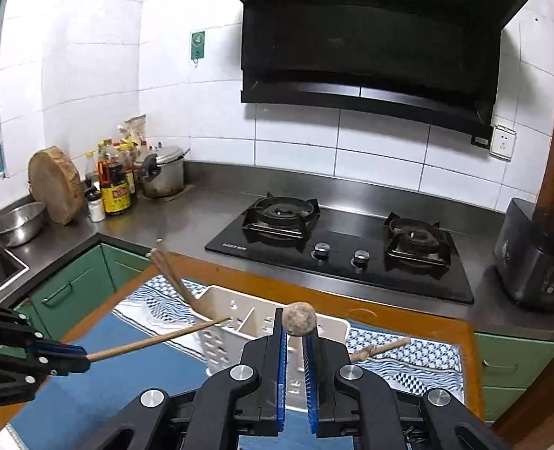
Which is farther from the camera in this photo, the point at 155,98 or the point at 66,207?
the point at 155,98

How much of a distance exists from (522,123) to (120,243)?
4.809 feet

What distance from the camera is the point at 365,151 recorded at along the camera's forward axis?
0.99m

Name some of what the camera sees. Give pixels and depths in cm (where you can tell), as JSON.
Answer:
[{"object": "pot", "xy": [164, 171], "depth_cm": 109.2}, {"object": "black gas hob", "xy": [338, 241], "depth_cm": 84.4}, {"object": "black appliance", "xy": [543, 255]}]

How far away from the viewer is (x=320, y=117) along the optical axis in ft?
3.26

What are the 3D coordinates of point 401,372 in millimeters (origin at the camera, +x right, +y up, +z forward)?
(202, -237, 388)

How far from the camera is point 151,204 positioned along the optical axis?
42.54 inches

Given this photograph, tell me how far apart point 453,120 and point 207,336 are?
3.062 ft

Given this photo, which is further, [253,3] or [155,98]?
[155,98]

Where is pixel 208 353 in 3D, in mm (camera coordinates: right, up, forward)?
(-97, -178, 363)

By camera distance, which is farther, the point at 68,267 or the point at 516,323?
the point at 68,267

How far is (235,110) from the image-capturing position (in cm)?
109.3

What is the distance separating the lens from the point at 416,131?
886 millimetres

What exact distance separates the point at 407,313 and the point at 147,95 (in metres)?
1.39

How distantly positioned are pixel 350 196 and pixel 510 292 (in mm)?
657

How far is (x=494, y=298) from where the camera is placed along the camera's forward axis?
58.9 cm

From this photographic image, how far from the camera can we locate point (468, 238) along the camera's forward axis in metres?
0.89

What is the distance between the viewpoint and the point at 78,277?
2.641 ft
